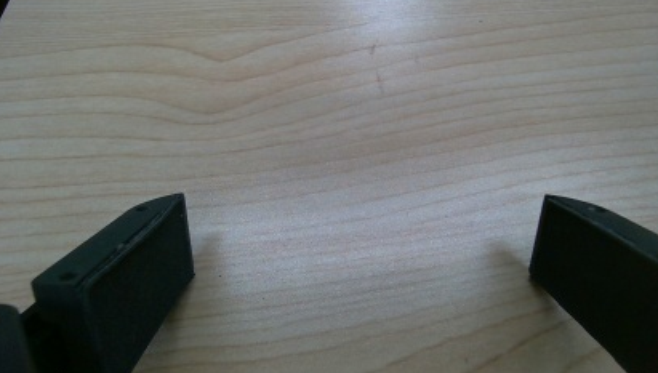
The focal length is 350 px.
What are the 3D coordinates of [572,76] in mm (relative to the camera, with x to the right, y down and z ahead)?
(89, -41, 126)

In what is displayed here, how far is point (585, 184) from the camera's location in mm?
107

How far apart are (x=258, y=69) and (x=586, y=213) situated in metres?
0.108

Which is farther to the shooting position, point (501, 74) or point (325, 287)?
point (501, 74)

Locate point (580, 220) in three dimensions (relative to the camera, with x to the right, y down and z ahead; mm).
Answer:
(51, 7, 70)

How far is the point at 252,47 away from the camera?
132mm

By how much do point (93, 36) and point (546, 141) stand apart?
171 mm

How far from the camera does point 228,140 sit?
0.113 meters

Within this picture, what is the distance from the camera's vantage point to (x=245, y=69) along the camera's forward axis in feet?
0.417

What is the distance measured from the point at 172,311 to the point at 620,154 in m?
0.144

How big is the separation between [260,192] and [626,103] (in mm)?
130

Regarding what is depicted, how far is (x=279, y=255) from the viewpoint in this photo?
9.7 cm

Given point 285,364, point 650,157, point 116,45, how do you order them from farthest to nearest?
point 116,45 → point 650,157 → point 285,364

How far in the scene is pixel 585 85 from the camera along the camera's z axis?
0.407ft

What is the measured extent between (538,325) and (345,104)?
0.086 metres

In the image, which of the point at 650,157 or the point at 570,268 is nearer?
the point at 570,268

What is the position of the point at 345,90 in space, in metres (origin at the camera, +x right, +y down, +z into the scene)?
(0.006, -0.034, 0.123)

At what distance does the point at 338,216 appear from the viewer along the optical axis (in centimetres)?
10.2

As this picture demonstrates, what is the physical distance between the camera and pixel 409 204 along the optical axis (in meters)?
0.104

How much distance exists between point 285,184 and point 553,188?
0.082 meters

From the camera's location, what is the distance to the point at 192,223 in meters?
0.101

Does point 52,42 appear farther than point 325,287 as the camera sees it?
Yes

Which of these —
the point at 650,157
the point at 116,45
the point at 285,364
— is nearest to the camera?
the point at 285,364
